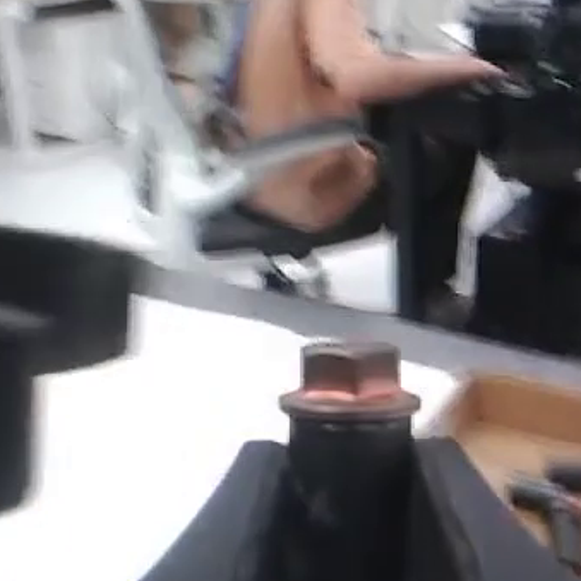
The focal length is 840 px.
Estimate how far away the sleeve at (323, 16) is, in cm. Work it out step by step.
Real span ≈ 10.6 cm
Edges: (301, 23), (361, 7)
Span in pixels = √((361 − 301)² + (23 − 7)²) = 62 px
Distance = focal length × real span / span in pixels = 840 × 10.6 / 62 = 143.6 cm
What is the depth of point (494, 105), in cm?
134.2
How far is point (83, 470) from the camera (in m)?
0.552
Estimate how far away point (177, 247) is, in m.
1.624
